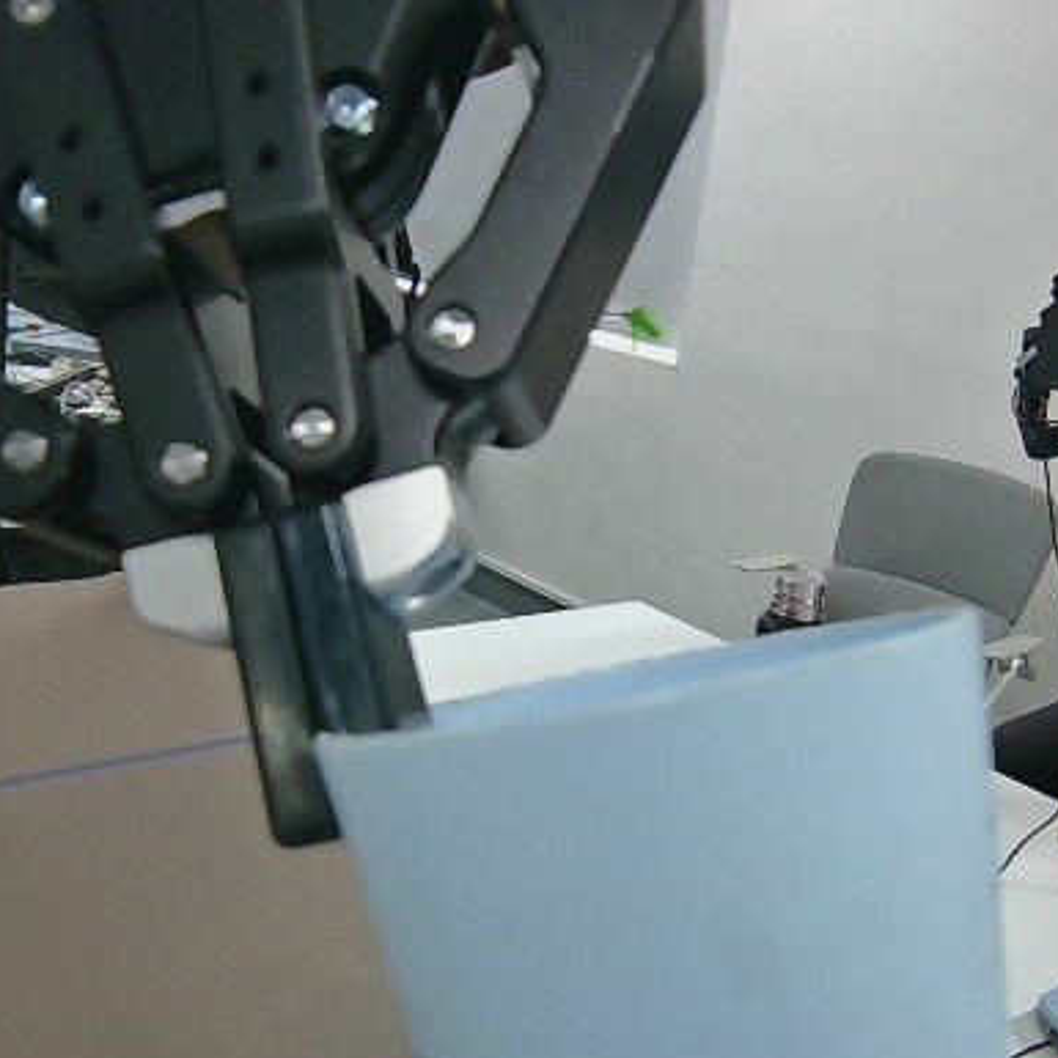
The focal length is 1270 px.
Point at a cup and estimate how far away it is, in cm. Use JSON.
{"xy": [693, 1015], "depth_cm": 18.3}
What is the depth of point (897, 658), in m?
0.177
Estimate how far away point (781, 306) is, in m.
3.059
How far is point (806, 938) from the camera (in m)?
0.180
